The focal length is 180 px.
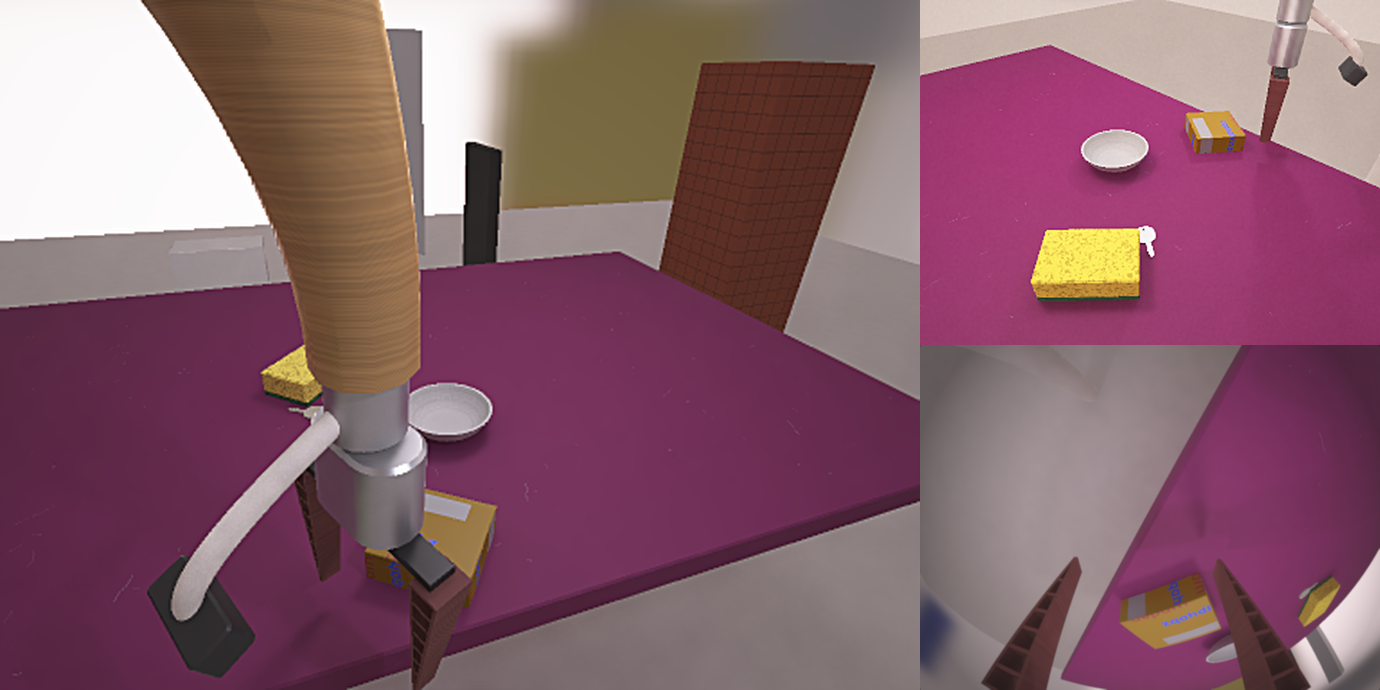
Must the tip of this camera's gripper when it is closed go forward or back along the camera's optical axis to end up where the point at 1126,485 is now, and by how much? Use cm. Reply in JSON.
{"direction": "forward", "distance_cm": 84.9}

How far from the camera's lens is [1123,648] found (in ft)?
0.834

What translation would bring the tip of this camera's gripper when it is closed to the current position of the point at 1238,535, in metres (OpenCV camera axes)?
(0.087, -0.022, 0.022)

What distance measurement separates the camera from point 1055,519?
1056 millimetres

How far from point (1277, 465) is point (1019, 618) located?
9.006 ft

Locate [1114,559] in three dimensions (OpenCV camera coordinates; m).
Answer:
(-0.249, 0.294, 1.207)

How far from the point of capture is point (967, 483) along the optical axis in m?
0.875

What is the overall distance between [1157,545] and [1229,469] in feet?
0.291

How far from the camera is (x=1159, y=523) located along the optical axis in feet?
0.483

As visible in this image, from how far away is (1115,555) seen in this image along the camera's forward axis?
1.191 m

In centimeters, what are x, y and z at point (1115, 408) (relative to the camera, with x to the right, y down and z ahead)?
(-17.7, -56.5, 79.6)

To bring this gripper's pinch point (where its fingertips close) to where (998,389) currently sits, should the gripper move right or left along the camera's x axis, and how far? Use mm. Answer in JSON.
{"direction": "left", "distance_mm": 972}

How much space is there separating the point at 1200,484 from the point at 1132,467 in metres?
0.854

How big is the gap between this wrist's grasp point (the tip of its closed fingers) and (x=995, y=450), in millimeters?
1326

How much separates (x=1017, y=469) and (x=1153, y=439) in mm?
868

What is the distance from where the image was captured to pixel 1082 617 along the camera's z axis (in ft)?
5.056

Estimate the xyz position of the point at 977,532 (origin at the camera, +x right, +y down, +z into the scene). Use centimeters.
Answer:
(-155.2, 13.9, 107.1)

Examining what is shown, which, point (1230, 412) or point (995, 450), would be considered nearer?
point (1230, 412)

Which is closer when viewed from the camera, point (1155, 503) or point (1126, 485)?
point (1155, 503)

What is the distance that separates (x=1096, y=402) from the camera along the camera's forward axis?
0.773 meters

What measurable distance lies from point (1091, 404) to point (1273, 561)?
0.995 meters

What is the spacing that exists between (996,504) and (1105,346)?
4.162 ft

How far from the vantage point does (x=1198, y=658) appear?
0.983 ft

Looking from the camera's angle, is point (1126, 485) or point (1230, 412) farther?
point (1126, 485)

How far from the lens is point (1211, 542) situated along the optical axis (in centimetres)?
15.8
